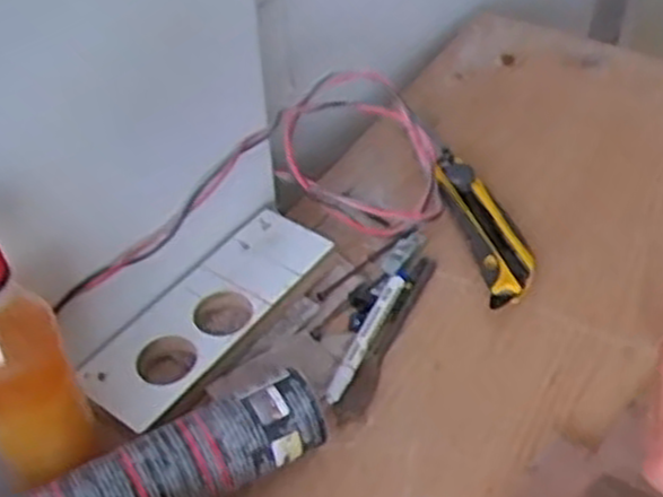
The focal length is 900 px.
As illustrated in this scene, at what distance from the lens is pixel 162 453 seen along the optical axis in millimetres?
467

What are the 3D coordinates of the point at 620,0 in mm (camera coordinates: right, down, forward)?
(416, -357, 1280)

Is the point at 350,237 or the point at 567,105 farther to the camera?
the point at 567,105

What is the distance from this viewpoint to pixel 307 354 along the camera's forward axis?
0.564 m

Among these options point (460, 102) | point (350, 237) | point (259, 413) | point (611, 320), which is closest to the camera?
point (259, 413)

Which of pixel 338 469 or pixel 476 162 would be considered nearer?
pixel 338 469

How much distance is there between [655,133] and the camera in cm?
72.4

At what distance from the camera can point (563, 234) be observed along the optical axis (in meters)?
0.646

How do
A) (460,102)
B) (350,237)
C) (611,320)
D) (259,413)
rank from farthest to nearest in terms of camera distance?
1. (460,102)
2. (350,237)
3. (611,320)
4. (259,413)

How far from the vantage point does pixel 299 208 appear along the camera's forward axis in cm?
66.7

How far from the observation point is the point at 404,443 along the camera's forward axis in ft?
1.711

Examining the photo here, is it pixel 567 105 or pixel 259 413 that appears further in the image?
pixel 567 105

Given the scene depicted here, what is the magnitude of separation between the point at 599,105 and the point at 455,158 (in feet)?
0.540

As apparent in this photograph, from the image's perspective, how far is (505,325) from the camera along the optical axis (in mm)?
582

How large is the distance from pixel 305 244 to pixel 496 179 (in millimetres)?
171

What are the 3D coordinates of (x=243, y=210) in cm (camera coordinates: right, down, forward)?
(-5.9, -2.6, 60.7)

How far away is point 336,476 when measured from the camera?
50.5 cm

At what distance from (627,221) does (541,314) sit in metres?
0.118

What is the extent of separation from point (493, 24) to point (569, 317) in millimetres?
379

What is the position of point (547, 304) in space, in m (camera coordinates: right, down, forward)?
(0.143, 0.037, 0.592)

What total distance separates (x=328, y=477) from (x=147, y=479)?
10.2cm

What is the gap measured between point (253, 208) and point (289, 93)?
0.441ft

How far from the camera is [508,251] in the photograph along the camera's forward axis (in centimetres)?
61.4
